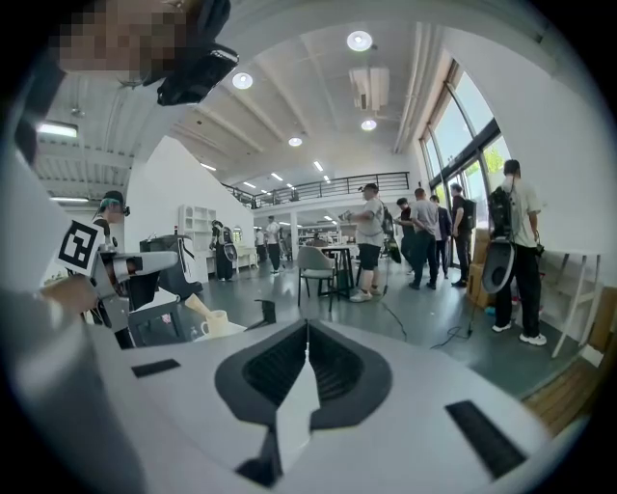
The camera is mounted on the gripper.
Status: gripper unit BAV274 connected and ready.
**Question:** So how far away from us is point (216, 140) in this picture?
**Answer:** Approximately 5.27 m

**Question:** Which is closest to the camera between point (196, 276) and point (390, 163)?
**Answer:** Point (196, 276)

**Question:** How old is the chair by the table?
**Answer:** I can't tell the chair's age from a photo.

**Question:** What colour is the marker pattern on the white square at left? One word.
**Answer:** Black

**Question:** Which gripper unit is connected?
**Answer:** Unit BAV274

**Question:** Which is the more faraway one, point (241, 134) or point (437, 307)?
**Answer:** Point (241, 134)

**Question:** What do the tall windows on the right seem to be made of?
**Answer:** They seem to be made of glass in dark frames.

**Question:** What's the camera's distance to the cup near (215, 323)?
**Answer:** Approximately 0.48 m

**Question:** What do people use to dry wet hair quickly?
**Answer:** A hair dryer

